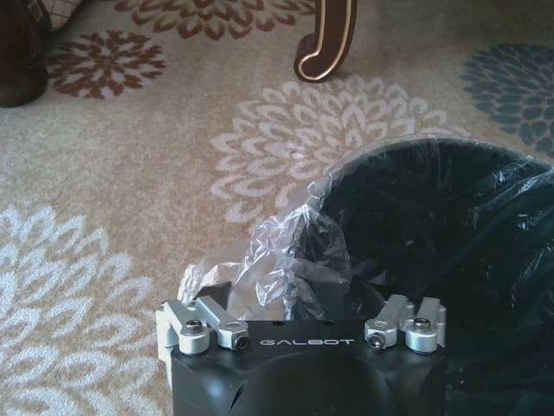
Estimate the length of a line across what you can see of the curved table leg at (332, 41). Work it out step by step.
True size ≈ 6.9 cm
Edge pixels: (312, 34), (349, 47)
Size in the image = sqrt((349 - 312)^2 + (47 - 34)^2) = 39 px
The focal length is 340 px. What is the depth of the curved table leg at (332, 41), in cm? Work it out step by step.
Depth = focal length * true size / size in the image = 340 * 6.9 / 39 = 60.2 cm
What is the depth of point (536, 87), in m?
0.695
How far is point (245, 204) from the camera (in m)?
0.498
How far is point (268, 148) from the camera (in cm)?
56.1
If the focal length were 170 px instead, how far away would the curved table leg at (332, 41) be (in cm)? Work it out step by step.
Depth = focal length * true size / size in the image = 170 * 6.9 / 39 = 30.1 cm
